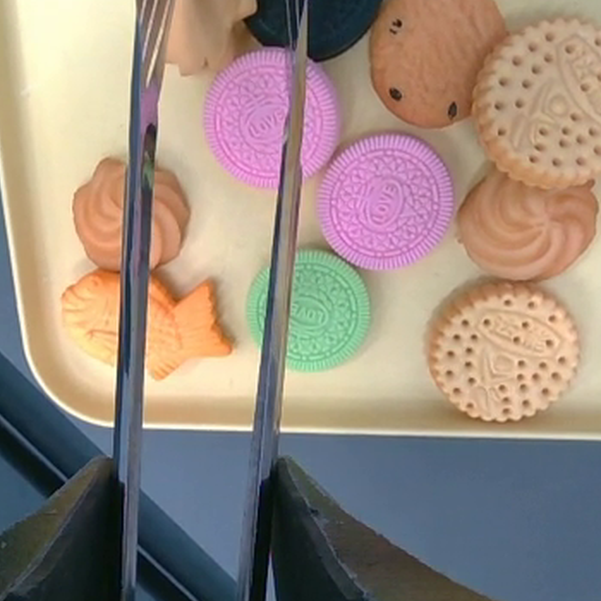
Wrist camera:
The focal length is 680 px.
Operator: Jaw opening for the dotted cookie @ x=505, y=339? (Unit: millimetres) Tell me briefly.
Robot: Looks like 48 mm.
